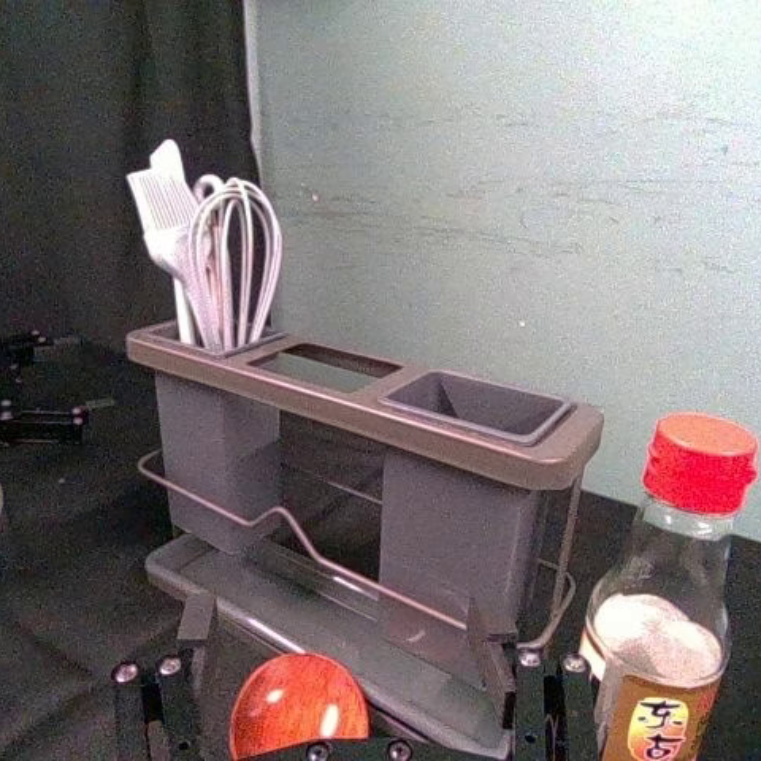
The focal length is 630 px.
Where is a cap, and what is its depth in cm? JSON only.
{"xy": [701, 466], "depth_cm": 19.4}
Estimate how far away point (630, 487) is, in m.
0.753
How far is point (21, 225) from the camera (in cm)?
78.3
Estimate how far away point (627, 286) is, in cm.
68.7
